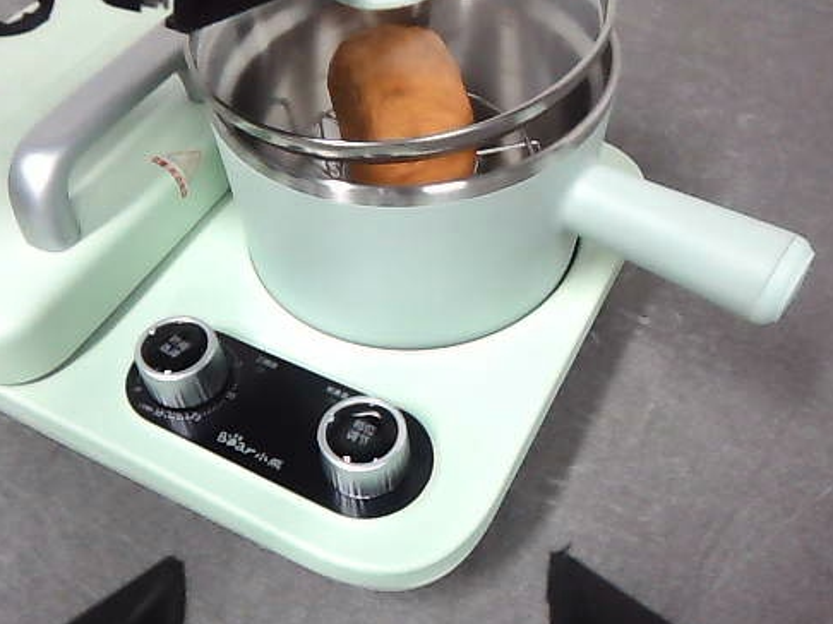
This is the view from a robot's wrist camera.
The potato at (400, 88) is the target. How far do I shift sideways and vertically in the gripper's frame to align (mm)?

13 mm right, 74 mm up

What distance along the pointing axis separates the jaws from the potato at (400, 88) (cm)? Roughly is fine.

21 cm

